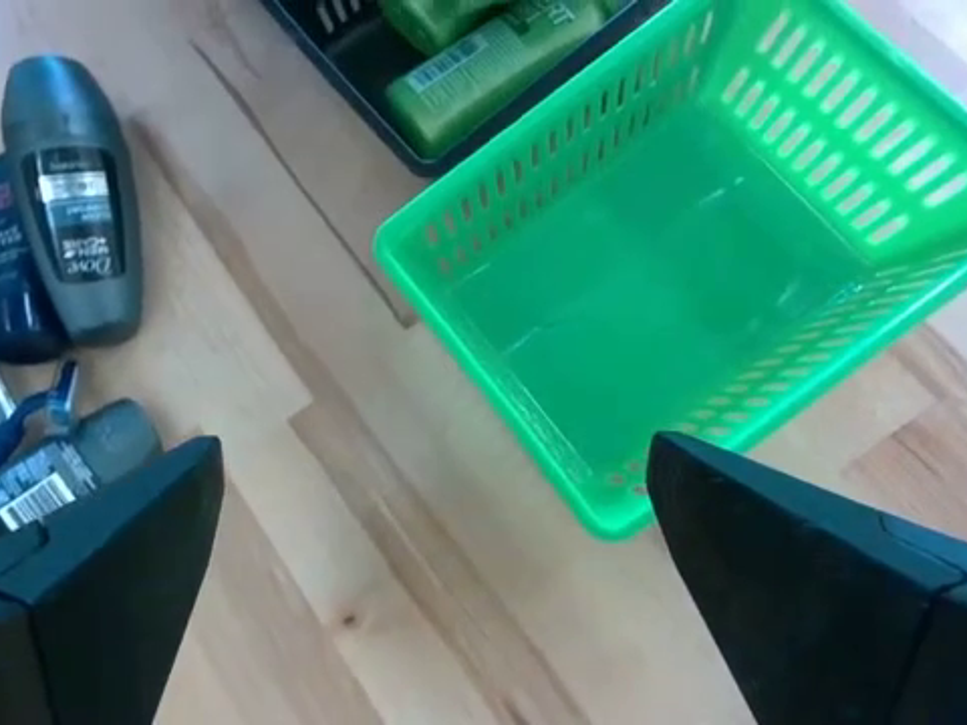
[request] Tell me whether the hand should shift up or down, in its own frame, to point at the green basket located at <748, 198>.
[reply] up
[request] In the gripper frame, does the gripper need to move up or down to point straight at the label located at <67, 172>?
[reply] up
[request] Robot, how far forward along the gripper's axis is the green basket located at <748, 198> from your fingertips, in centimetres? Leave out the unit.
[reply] 14.6
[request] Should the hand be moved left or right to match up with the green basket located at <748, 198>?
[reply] right
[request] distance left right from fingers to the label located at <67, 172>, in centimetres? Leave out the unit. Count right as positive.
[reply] -13.6
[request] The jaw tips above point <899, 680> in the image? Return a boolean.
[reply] True
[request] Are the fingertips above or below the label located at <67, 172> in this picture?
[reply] Below
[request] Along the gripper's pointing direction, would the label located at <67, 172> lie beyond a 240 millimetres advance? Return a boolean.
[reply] False
